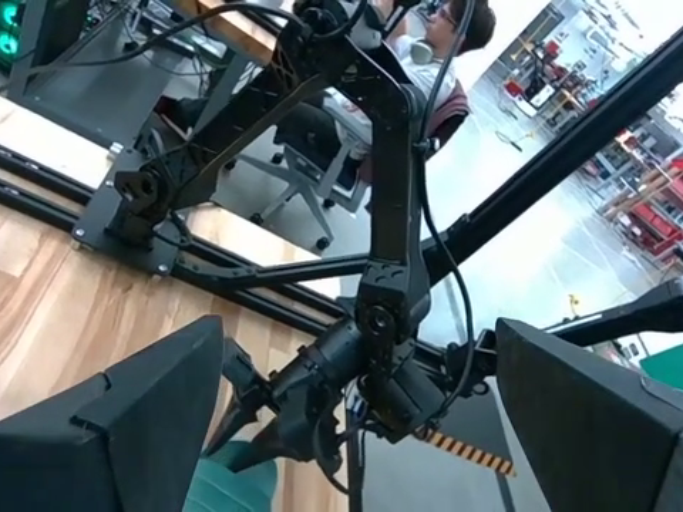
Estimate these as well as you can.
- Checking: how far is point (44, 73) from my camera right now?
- Approximately 1.64 m
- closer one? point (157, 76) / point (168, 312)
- Point (168, 312)
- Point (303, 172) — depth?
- Approximately 2.10 m
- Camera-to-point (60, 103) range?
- Approximately 1.65 m
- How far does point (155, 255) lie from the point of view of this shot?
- Approximately 0.61 m
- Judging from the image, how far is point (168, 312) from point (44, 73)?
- Approximately 1.54 m
